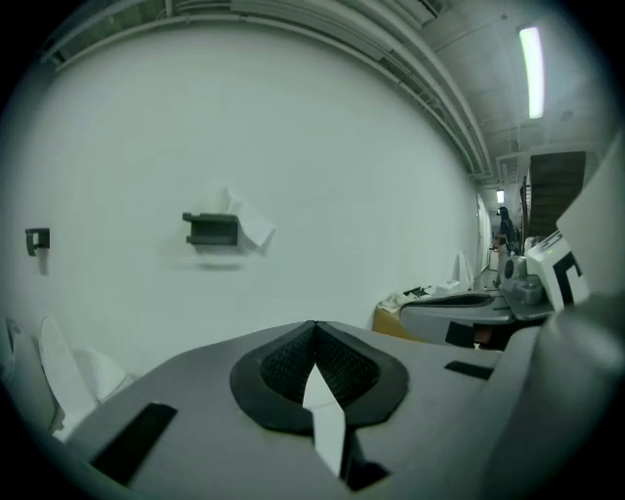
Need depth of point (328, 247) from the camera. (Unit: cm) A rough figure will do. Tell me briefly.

Roughly 65 centimetres.

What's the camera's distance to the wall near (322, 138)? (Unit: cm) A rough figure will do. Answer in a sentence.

I'd say 61 centimetres.

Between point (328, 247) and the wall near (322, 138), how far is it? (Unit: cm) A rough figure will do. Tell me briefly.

Estimated: 53 centimetres.

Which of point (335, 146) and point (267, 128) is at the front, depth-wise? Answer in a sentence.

That's point (267, 128).

